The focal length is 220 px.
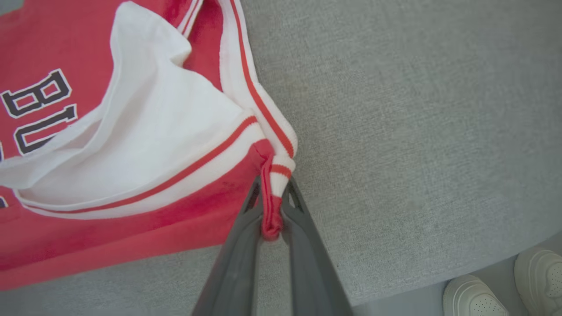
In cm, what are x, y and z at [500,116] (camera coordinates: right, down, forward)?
(14.6, -3.9, 13.8)

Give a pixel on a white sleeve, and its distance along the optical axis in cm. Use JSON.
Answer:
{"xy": [167, 127], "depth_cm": 14.6}

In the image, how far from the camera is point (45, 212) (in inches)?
6.02

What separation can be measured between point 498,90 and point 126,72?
250mm

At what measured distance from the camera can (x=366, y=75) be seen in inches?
5.60

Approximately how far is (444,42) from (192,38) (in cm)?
17.4

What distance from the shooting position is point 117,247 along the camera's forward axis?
0.154 m

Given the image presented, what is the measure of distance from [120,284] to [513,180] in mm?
279

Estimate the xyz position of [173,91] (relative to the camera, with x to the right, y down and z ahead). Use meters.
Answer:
(-0.073, -0.057, 0.146)

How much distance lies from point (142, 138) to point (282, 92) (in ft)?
0.334

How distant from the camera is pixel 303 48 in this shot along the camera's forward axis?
0.144 metres

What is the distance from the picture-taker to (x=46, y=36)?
0.157 m

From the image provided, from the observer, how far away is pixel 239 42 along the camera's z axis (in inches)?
5.81

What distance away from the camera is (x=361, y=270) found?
0.143 m

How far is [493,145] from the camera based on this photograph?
138 mm
